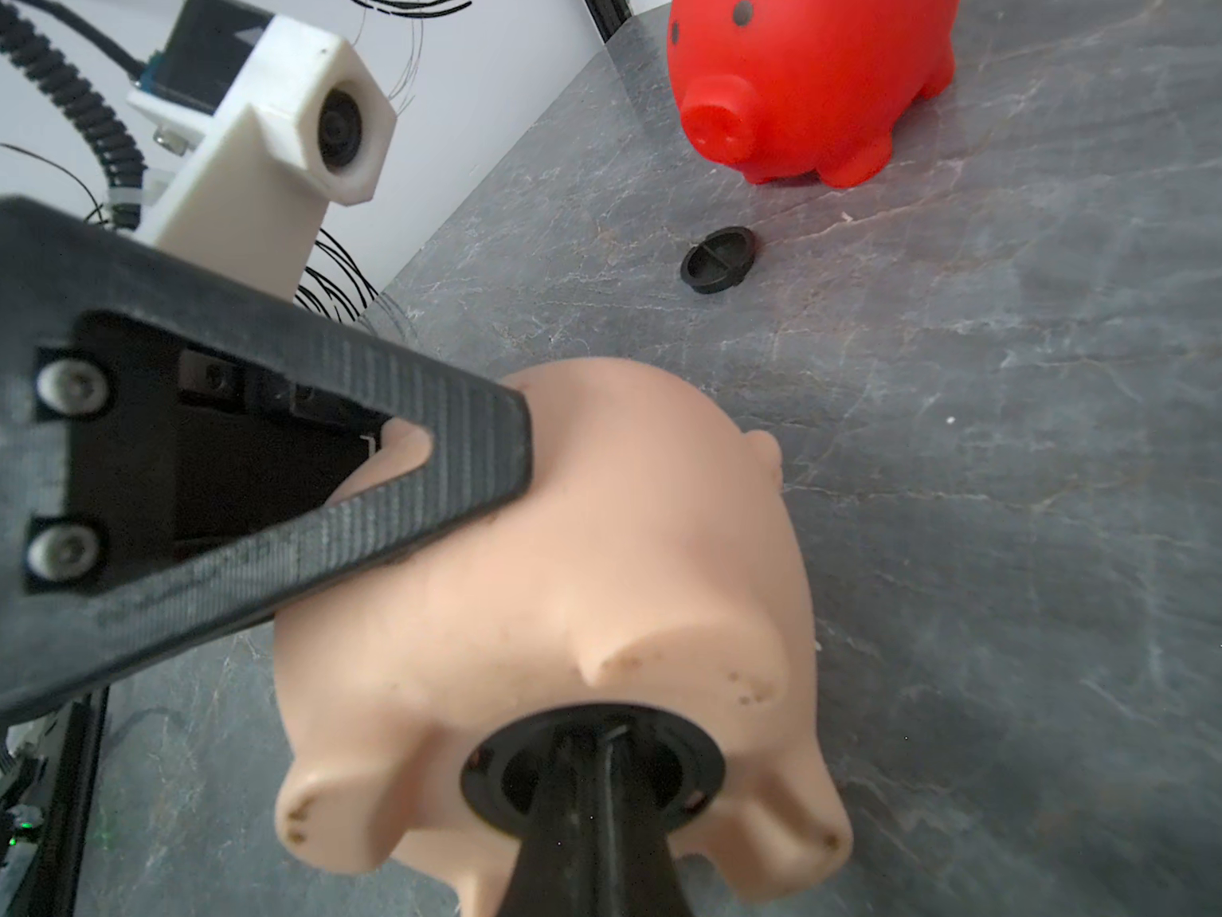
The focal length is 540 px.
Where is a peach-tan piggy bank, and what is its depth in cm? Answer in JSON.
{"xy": [629, 587], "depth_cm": 7.5}
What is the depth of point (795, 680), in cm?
7.9
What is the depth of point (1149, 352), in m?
0.135
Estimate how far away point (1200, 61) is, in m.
0.173
